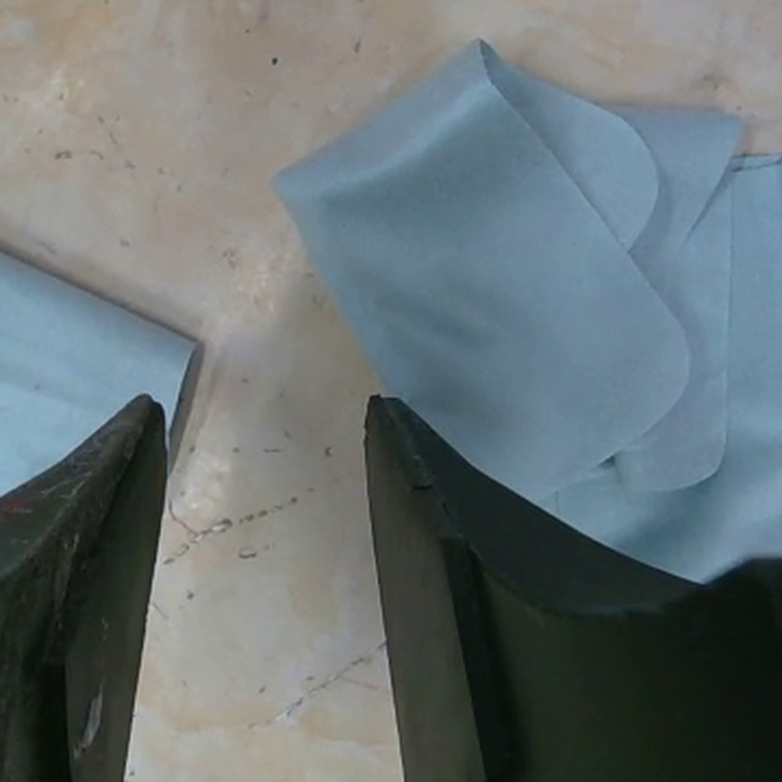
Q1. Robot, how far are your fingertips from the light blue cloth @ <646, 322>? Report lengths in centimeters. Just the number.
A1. 6.7

